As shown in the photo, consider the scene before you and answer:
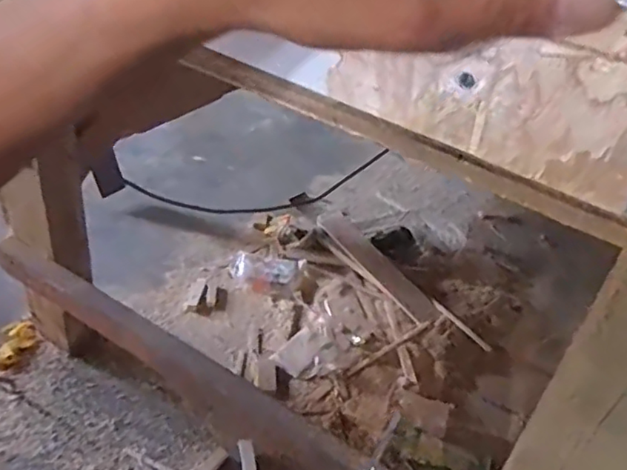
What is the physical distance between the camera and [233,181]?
5.743 ft

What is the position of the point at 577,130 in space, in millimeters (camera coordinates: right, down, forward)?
(96, -38, 210)

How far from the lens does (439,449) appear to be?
3.324 ft

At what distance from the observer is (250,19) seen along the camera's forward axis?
0.204m

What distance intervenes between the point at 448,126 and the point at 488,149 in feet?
0.062

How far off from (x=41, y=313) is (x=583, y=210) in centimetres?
104.0

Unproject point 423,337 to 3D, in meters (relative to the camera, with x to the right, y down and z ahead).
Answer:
(0.235, 0.219, 1.241)

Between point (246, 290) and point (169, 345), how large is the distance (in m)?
0.438

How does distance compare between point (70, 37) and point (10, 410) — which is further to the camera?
point (10, 410)

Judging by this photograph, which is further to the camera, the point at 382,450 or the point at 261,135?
the point at 261,135

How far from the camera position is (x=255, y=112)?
6.918 feet

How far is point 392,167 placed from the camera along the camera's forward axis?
6.278ft

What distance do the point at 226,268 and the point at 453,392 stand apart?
57.8cm

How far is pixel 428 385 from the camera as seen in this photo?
3.754ft

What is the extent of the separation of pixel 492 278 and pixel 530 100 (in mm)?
1297

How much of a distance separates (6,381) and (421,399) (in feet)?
2.491

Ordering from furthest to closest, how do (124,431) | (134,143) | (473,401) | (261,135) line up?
(261,135) → (134,143) → (473,401) → (124,431)

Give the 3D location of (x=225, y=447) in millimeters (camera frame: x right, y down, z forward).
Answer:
(-148, 359, 981)

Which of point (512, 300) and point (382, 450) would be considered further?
point (512, 300)

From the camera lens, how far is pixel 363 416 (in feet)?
3.532

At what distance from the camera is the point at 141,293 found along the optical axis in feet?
4.228

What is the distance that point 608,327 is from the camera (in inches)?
19.52

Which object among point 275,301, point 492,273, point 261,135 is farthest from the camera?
point 261,135
